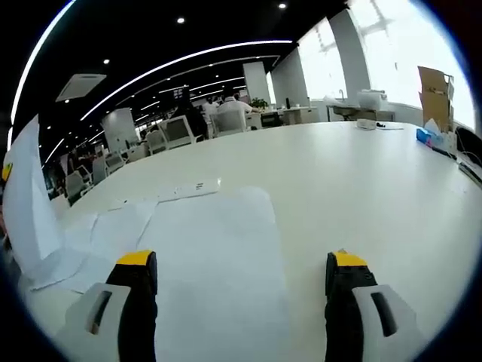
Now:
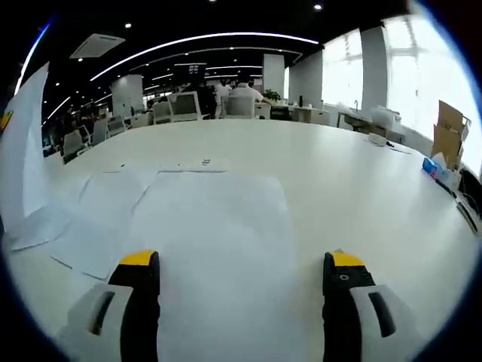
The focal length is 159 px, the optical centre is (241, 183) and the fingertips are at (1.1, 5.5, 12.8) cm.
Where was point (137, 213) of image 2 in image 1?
[142, 244]
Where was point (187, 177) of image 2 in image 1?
[183, 203]
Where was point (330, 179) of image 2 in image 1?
[324, 177]
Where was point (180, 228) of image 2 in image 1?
[181, 250]
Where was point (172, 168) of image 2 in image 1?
[169, 197]
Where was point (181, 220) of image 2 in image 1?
[181, 243]
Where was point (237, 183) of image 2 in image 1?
[229, 200]
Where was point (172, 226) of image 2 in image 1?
[174, 249]
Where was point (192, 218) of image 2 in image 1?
[190, 239]
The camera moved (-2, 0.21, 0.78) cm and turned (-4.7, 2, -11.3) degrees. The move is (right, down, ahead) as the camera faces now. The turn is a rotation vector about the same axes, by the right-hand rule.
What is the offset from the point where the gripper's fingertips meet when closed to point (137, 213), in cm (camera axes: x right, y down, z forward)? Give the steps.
In image 1: (142, 244)
Lens distortion: too large to triangulate
Depth by eye ≈ 15.6 cm
Right of the camera ≈ -12.3 cm
Down from the camera ≈ 3.6 cm
Offset = (right, down, depth) - fingertips = (-12.3, 3.6, 15.6) - (1.1, 5.5, 12.8) = (-13.4, -1.9, 2.8) cm
Between the fingers? no
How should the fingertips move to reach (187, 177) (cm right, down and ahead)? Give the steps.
In image 1: (183, 203)
Lens distortion: small
Without the rotation = (183, 203) rotated by (4.7, -2, 11.3) degrees = (175, 178)
Parallax in x = 175 - 187 = -12 px
Pixels from centre = 175 - 241 = -66 px
Depth = (focal length × move right - pixels from centre × move ahead) / parallax = (159 × (-2) - (-66) × 0.78) / (-12) = (-318 - (-51.48)) / (-12) = -266.52 / (-12) = 22.2 cm
Right of the camera ≈ -7.9 cm
Down from the camera ≈ -0.8 cm
Offset = (right, down, depth) - fingertips = (-7.9, -0.8, 22.2) - (1.1, 5.5, 12.8) = (-9.0, -6.3, 9.4) cm
Between the fingers? no
